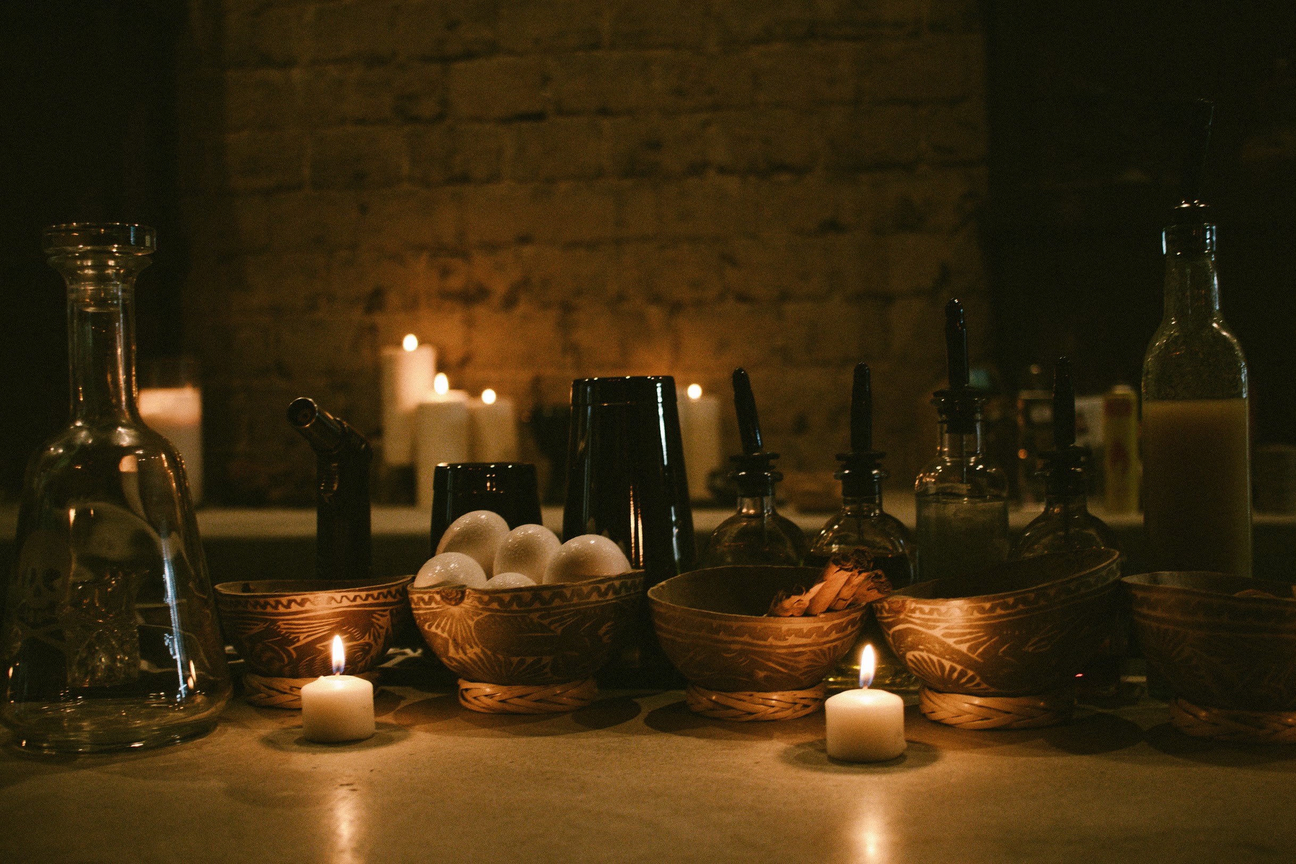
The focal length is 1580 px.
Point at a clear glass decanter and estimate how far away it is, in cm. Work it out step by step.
Location: (869, 539)
Edges: (858, 365), (879, 687)
Size in pixels = sqrt((879 - 858)^2 + (687 - 365)^2) = 323 px
Actual size: about 18.0 cm
Distance = focal length * actual size / size in pixels = 1580 * 18.0 / 323 = 88.0 cm
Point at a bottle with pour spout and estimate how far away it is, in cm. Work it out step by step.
Location: (1194, 402)
Edges: (1198, 106), (1198, 569)
Size in pixels = 569 - 106 = 463 px
Actual size: about 24.9 cm
Distance = focal length * actual size / size in pixels = 1580 * 24.9 / 463 = 85.0 cm
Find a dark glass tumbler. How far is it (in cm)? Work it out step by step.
Location: (630, 490)
Edges: (617, 379), (653, 679)
Size in pixels = sqrt((653 - 617)^2 + (679 - 379)^2) = 302 px
Actual size: about 17.8 cm
Distance = focal length * actual size / size in pixels = 1580 * 17.8 / 302 = 93.1 cm
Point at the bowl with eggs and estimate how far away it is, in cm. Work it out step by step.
Location: (522, 612)
Edges: (408, 594), (626, 627)
Size in pixels = sqrt((626 - 408)^2 + (627 - 594)^2) = 220 px
Actual size: about 11.6 cm
Distance = focal length * actual size / size in pixels = 1580 * 11.6 / 220 = 83.3 cm
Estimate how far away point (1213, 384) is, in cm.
84.6
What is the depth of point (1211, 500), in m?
0.85
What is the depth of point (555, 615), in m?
0.81
